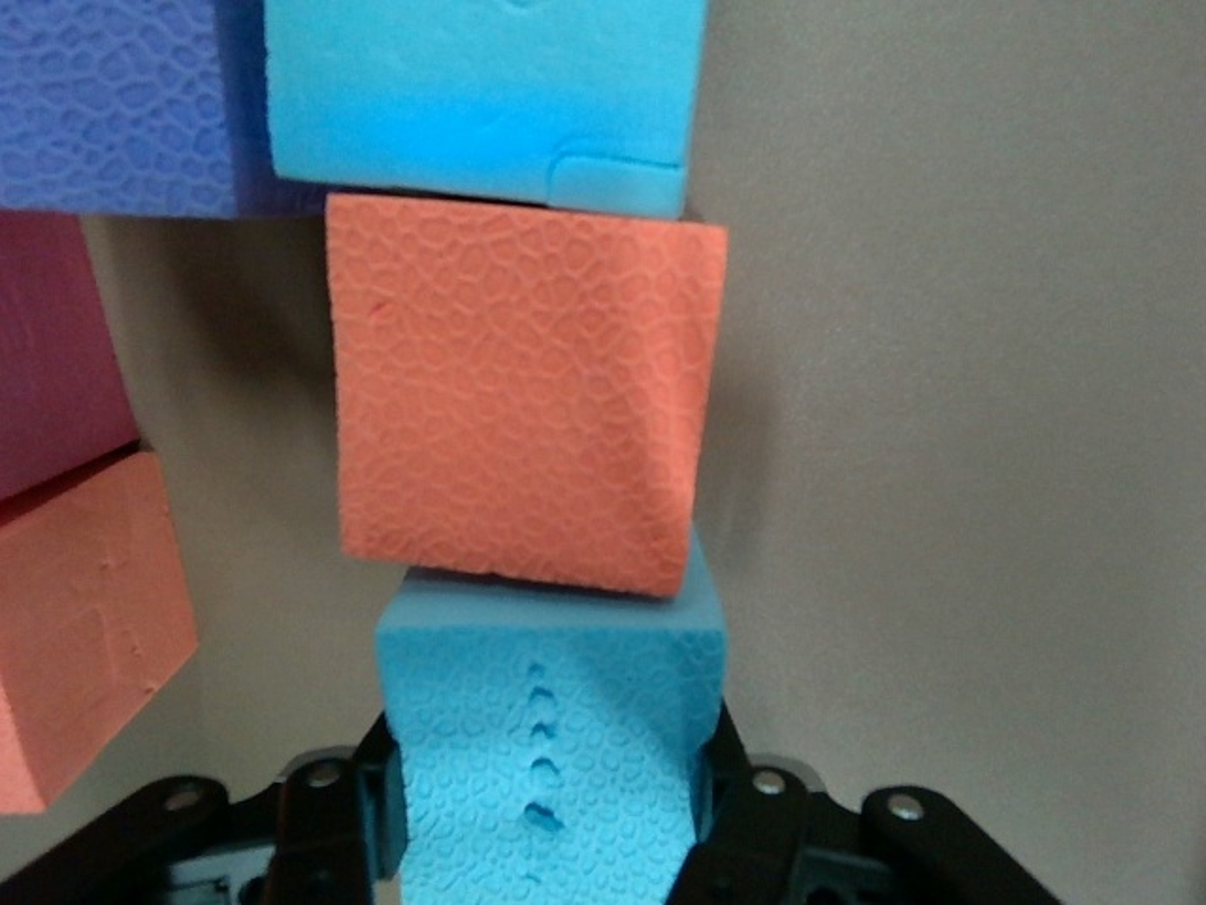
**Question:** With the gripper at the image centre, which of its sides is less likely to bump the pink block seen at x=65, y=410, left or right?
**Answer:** right

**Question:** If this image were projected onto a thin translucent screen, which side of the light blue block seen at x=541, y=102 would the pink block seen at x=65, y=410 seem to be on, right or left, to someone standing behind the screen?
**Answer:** right

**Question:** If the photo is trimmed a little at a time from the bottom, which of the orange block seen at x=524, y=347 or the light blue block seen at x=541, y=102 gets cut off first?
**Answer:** the orange block

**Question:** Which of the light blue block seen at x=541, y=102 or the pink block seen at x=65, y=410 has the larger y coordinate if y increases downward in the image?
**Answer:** the pink block

